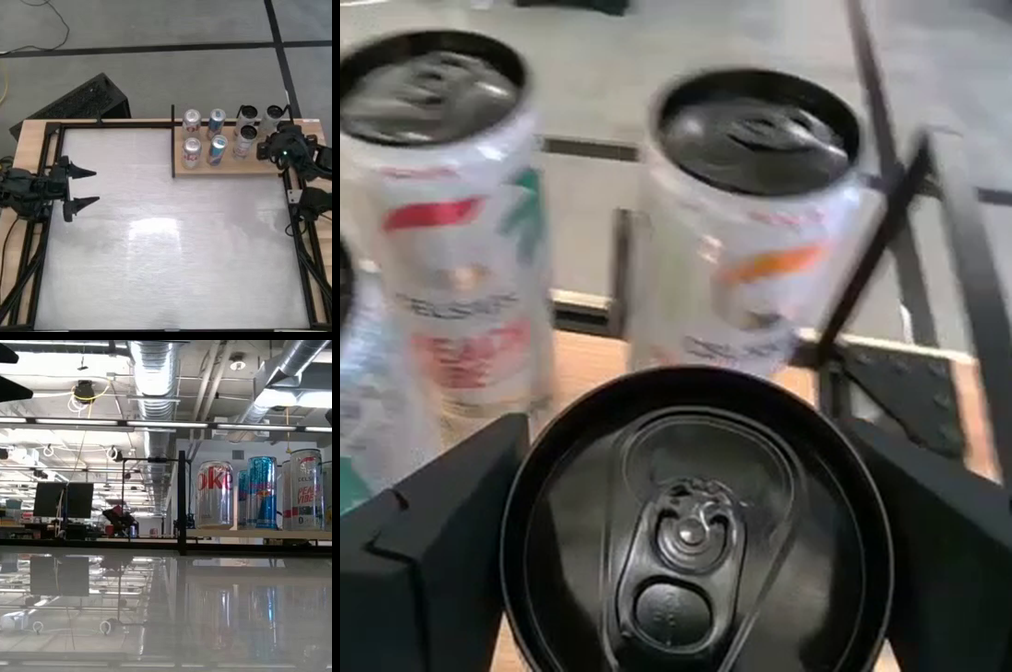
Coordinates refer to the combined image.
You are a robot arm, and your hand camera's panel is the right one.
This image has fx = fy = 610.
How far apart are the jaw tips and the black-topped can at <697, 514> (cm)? 2.4 centimeters
